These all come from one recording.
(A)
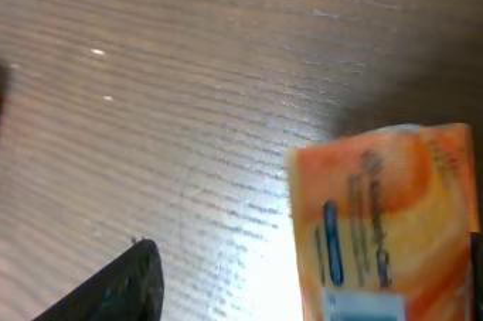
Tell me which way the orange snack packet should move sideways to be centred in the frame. Left.
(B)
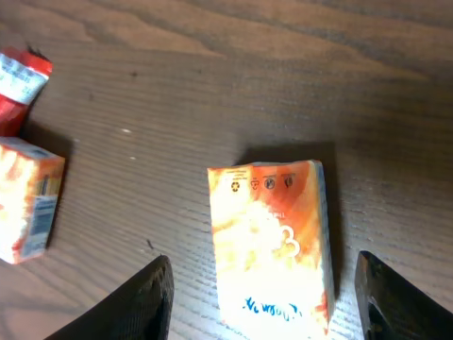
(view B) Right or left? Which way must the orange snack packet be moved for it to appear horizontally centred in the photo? Right.
